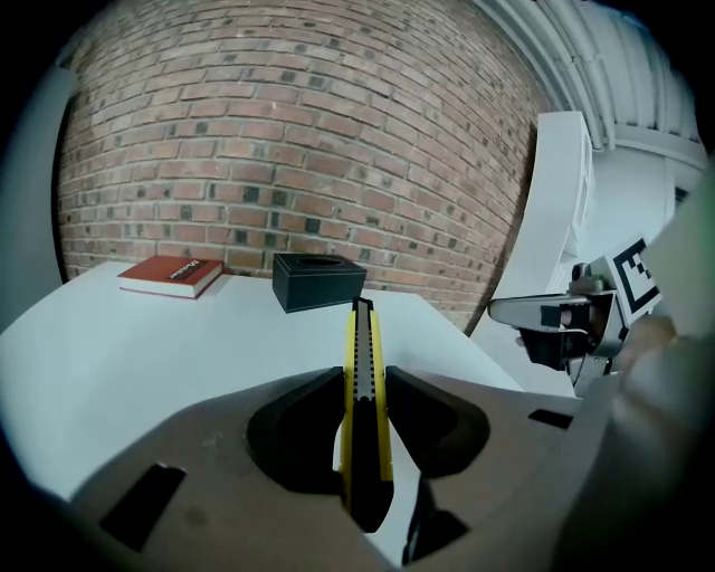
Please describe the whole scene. A white table stands in front of a brick wall, with a red book and a black tissue box resting near its far edge. In the foreground, the dark fingers of a gripper are around a slender yellow and black object. On the right, another device bearing a black-and-white square marker is visible near a hand.
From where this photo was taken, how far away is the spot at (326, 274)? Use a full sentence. The estimated depth of the spot at (326, 274) from the camera is 35.0 cm.
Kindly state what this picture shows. The picture shows a gripper with a yellow and black object between its fingers, facing a white table that holds a book and a tissue box before a brick wall.
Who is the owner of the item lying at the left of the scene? The photo does not show who owns that item, so this cannot be determined.
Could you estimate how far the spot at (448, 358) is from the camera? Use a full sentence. The range from the camera to the spot at (448, 358) is 31.4 cm.
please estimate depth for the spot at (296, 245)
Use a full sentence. From the viewpoint of this photo, the spot at (296, 245) is 45.3 cm away.
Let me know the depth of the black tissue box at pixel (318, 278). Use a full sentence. The distance between the camera and the black tissue box at pixel (318, 278) comes out to 34.2 cm.
